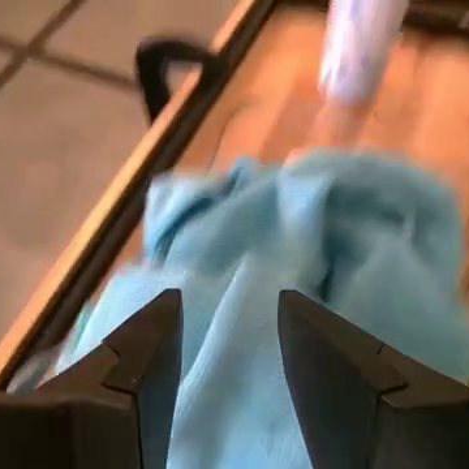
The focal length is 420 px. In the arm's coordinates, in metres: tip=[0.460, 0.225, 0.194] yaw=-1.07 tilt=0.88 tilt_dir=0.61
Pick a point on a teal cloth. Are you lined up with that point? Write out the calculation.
Teal cloth: pixel (334, 227)
Spot straight below the gripper: (248, 380)
Offset right in the picture ~ 0.047 m
Offset up in the picture ~ 0.069 m
Picture right, in the arm's axes = (cos(yaw), sin(yaw)) = (cos(-1.07), sin(-1.07)) = (0.480, -0.877)
Picture up, in the arm's axes = (-sin(yaw), cos(yaw)) = (0.877, 0.480)
Move = offset right * picture right + offset up * picture up = 0.047 * (0.480, -0.877) + 0.069 * (0.877, 0.480) = (0.083, -0.008) m
Goal = tip + move = (0.460, 0.225) + (0.083, -0.008) = (0.543, 0.217) m
Length of the move = sqrt(0.083**2 + (-0.008)**2) = 0.083 m
Lined up (within 0.02 m)? 0.083 >= 0.02, so no
